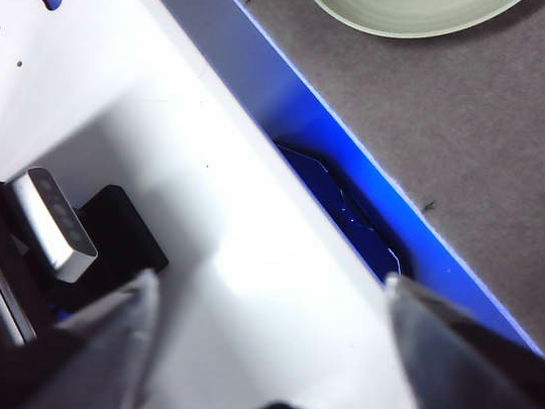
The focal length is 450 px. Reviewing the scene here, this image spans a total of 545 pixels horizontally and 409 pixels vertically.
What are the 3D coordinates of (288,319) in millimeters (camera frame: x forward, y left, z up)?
(335, -11, -85)

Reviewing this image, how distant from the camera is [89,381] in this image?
0.091 m

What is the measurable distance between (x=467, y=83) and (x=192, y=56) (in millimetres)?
217

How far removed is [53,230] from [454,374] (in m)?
0.251

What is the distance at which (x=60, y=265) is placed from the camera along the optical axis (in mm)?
273

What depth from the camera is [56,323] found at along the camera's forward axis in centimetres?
26.2

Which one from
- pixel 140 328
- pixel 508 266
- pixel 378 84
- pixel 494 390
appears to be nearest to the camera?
pixel 494 390

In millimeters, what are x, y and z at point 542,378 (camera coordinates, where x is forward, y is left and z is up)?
(79, -47, -30)

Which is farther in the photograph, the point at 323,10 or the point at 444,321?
the point at 323,10

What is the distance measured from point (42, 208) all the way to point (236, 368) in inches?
7.02

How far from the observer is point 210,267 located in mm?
359

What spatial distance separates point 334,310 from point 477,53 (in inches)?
8.06

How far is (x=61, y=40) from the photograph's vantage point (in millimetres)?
423

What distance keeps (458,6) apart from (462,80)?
51mm

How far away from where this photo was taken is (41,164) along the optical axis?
0.420 m

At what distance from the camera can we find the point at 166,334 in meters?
0.368

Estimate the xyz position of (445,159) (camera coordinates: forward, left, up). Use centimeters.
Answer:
(31.4, -11.9, 3.1)

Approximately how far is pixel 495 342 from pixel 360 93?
268 mm

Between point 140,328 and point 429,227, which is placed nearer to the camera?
point 140,328

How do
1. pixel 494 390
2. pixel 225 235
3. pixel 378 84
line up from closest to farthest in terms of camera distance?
pixel 494 390 < pixel 378 84 < pixel 225 235

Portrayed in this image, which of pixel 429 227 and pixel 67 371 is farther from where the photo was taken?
pixel 429 227

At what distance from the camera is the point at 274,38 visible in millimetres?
361

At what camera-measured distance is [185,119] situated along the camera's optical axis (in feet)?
1.239
